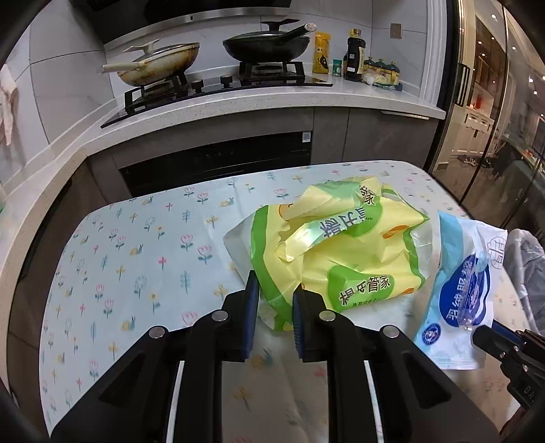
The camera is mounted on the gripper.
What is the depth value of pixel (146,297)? Approximately 7.0 in.
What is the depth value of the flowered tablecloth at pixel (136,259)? Approximately 8.3 in.
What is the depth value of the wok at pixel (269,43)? Approximately 18.8 in.
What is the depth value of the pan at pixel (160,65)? Approximately 17.5 in.
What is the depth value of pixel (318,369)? Approximately 5.1 in.
